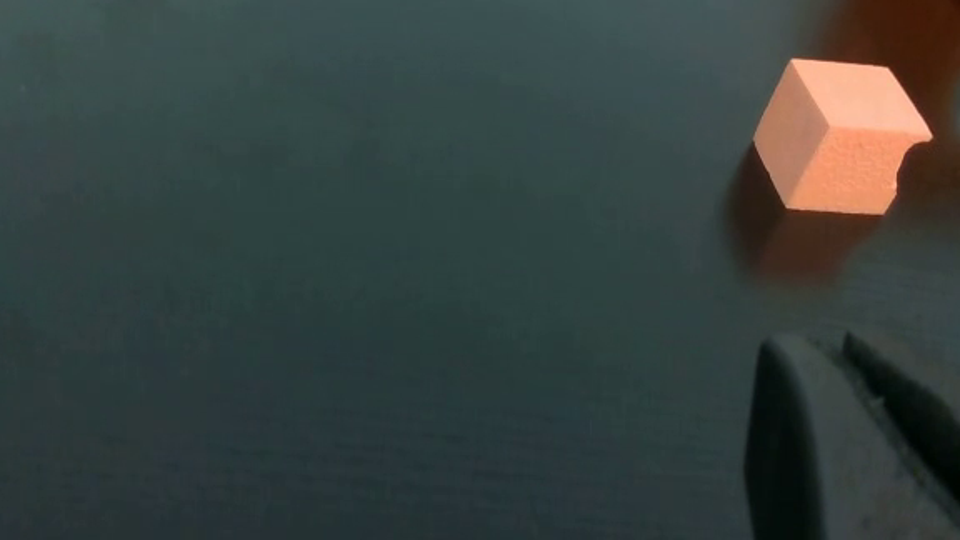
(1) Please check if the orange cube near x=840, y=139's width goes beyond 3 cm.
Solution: yes
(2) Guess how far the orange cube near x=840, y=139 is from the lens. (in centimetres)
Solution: 32 cm.
